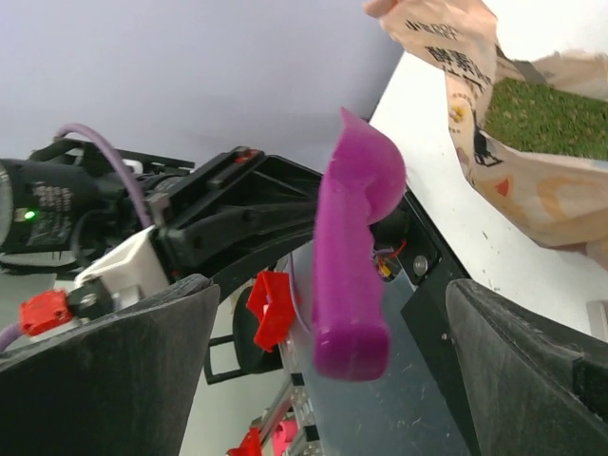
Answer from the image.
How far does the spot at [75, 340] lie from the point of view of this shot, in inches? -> 3.2
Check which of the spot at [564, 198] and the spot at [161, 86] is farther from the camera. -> spot at [161, 86]
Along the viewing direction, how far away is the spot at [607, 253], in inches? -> 13.0
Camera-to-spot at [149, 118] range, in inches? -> 29.2
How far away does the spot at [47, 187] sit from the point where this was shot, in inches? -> 9.8
